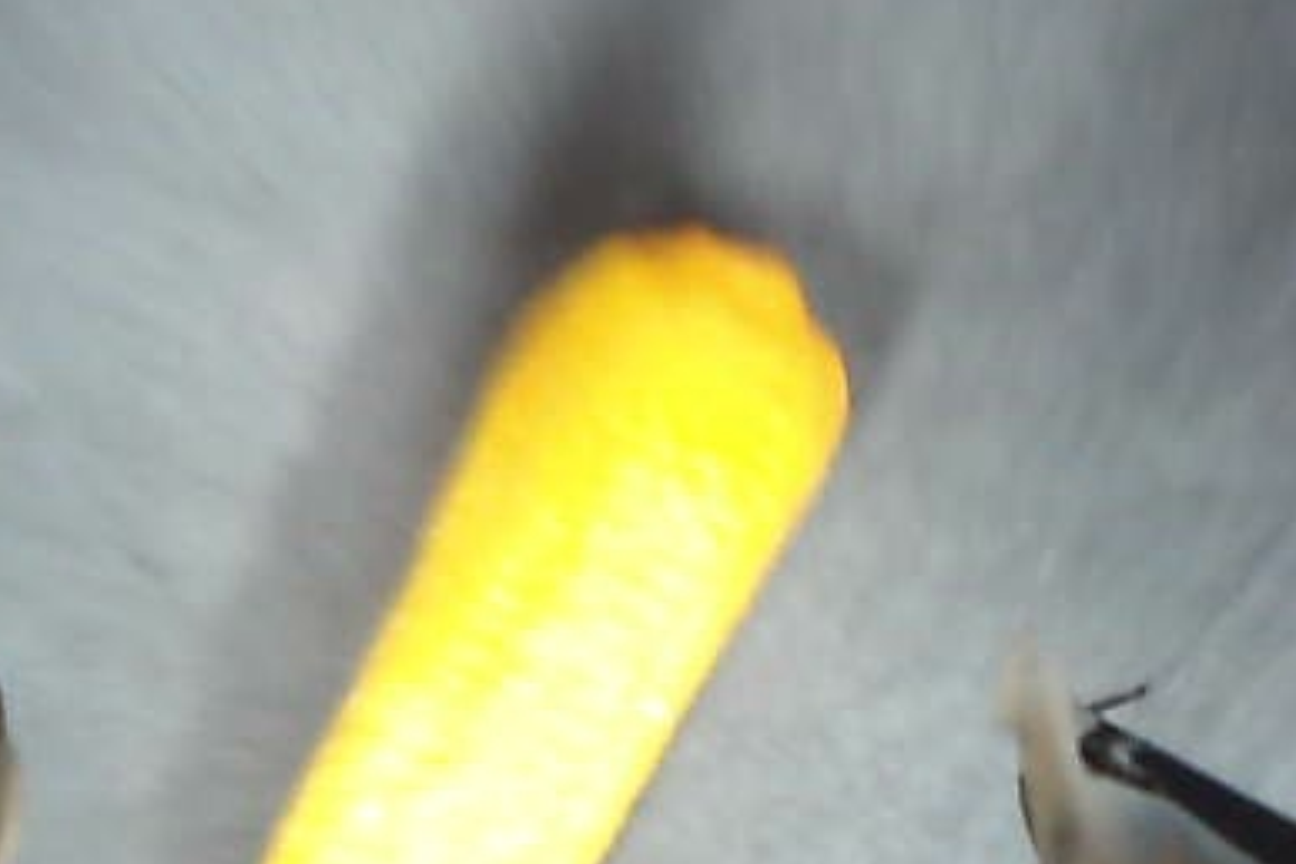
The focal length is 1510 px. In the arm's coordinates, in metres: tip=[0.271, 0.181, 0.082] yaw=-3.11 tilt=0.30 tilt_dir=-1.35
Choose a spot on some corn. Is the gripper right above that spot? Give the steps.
Corn: pixel (534, 704)
Going straight down, the gripper lands at: (546, 632)
Offset right in the image ≈ -0.001 m
Offset up in the image ≈ -0.009 m
Image right, in the arm's axes = (cos(yaw), sin(yaw)) = (cos(-3.11), sin(-3.11)) = (-1.000, -0.032)
Image up, in the arm's axes = (-sin(yaw), cos(yaw)) = (0.032, -1.000)
Move = offset right × image right + offset up × image up = -0.001 × (-1.000, -0.032) + (-0.009) × (0.032, -1.000) = (0.001, 0.009) m
New position = tip + move = (0.271, 0.181) + (0.001, 0.009) = (0.272, 0.190) m
Distance to move = √(0.001² + 0.009²) = 0.009 m
Lined up (within 0.02 m)? 0.009 < 0.02, so yes
